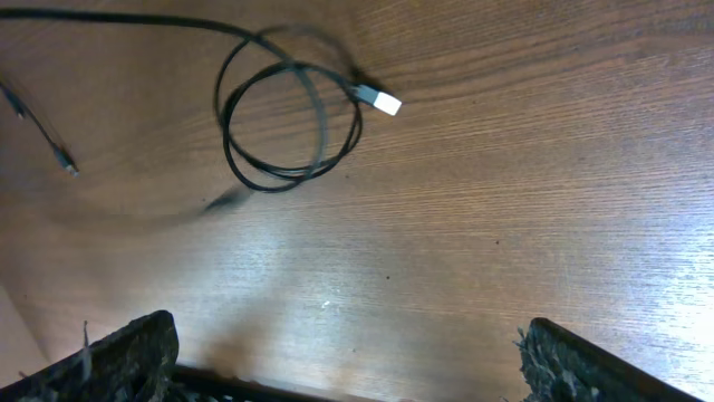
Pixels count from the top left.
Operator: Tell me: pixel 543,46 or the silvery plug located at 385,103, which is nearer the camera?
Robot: pixel 543,46
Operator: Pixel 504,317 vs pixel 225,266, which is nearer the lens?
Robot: pixel 504,317
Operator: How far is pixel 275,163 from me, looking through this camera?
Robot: 33.9 cm
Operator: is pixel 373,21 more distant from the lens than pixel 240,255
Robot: no
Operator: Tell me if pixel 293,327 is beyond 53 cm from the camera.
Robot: no
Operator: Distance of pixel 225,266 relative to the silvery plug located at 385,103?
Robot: 27.8 cm
